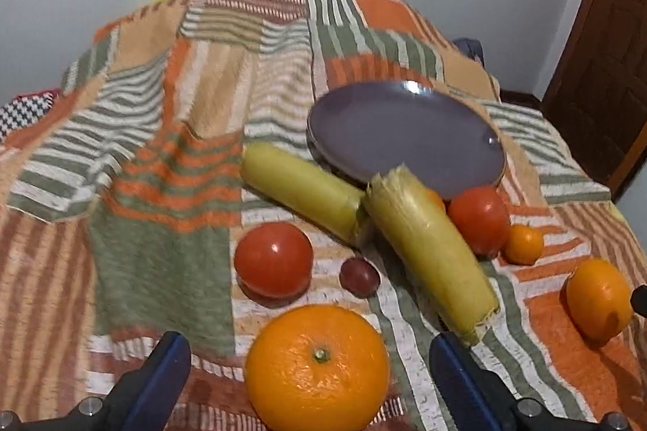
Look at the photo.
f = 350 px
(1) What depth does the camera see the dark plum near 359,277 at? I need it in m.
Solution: 0.204 m
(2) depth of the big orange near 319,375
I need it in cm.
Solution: 13.1 cm
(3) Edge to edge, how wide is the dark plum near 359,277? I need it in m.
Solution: 0.026 m
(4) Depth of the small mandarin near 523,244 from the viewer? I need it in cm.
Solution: 21.8 cm
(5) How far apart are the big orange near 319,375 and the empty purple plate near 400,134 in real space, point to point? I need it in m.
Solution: 0.264 m
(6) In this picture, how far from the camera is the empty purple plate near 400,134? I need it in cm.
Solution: 32.3 cm
